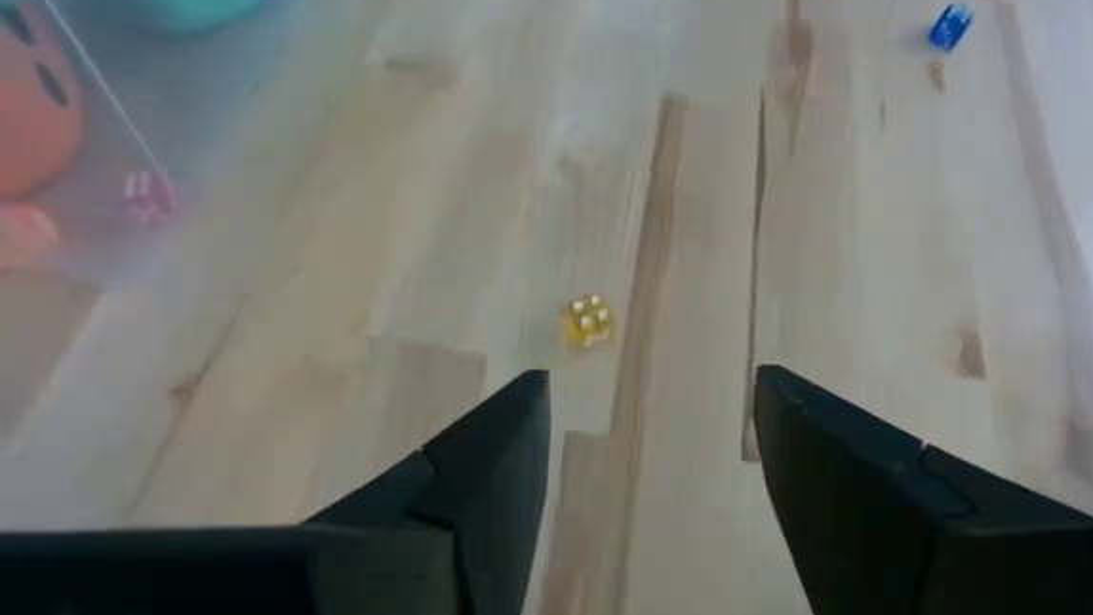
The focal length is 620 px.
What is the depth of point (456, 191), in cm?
24.0
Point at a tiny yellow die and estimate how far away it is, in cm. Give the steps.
Location: (591, 318)
Endpoints: (581, 297), (596, 342)
Size in pixels = √((596 − 581)² + (342 − 297)²) = 47 px
True size ≈ 1.7 cm
Distance = focal length × true size ÷ size in pixels = 620 × 1.7 ÷ 47 = 22.4 cm
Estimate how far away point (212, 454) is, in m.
0.188
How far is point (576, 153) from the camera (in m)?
0.253
